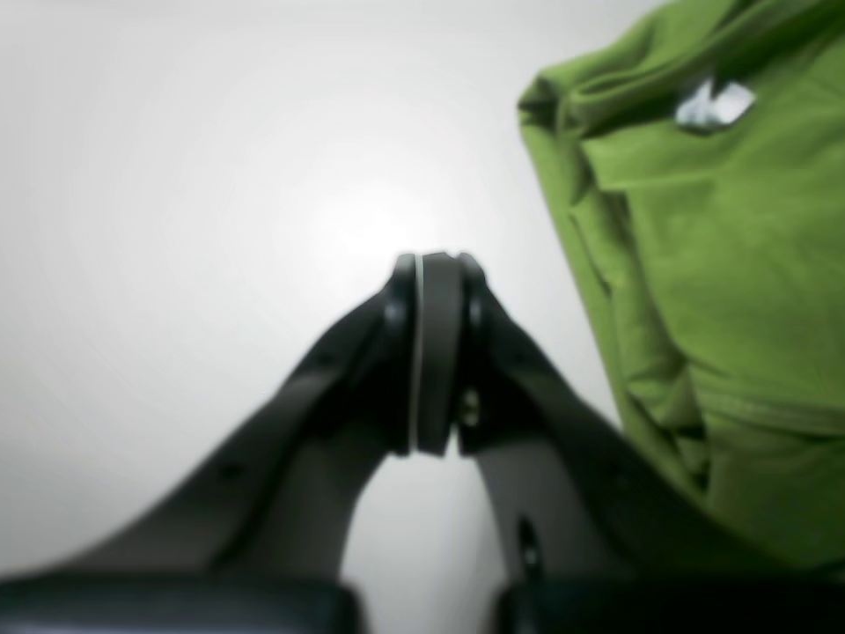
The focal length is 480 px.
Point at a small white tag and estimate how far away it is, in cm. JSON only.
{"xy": [707, 113], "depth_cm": 15.9}
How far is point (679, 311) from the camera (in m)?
0.142
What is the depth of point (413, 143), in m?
0.227
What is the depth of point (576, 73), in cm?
18.3
